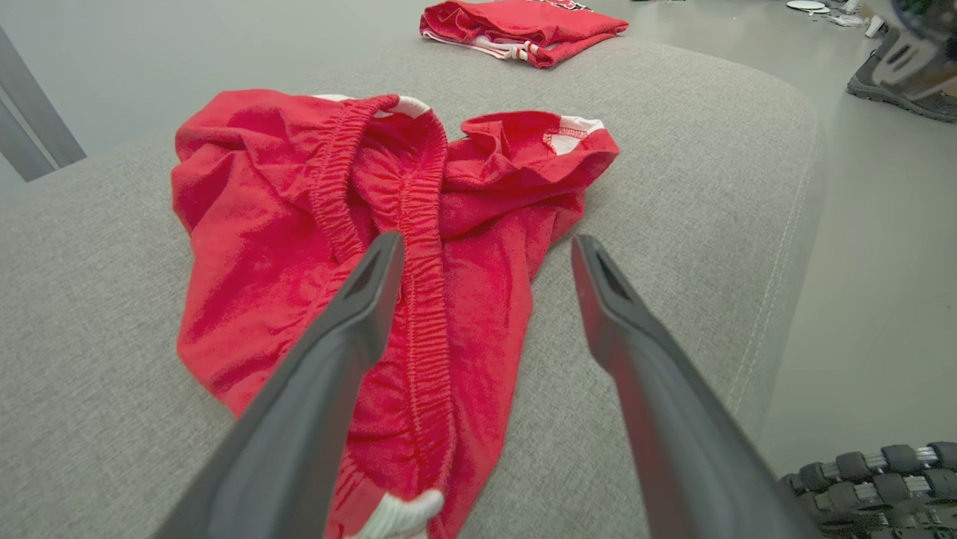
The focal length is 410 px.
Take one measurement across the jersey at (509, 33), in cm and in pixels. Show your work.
Actual size ≈ 24.6 cm
Edges: (421, 33), (618, 33)
Apparent size = 618 - 421 = 197 px
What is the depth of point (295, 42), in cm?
71.8
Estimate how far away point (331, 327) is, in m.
0.07
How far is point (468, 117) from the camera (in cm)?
32.6
